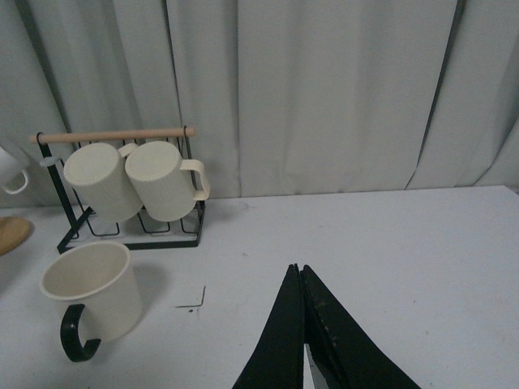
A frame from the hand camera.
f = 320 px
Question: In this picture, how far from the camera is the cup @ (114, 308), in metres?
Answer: About 0.349 metres

